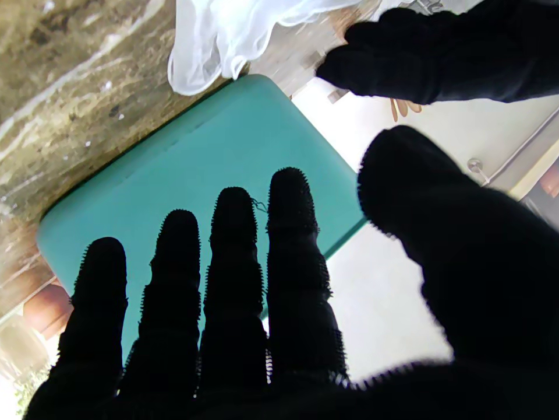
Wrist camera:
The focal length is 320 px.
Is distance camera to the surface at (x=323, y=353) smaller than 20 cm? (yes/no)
Yes

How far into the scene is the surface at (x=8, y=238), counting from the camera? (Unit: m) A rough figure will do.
0.19 m or so.

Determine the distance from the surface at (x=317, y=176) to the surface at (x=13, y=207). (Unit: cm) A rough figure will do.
It's about 20 cm.

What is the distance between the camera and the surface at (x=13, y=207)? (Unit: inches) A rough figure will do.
6 in, roughly.

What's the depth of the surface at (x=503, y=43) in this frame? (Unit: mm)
Approximately 155 mm.

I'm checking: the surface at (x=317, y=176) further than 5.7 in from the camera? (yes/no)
Yes

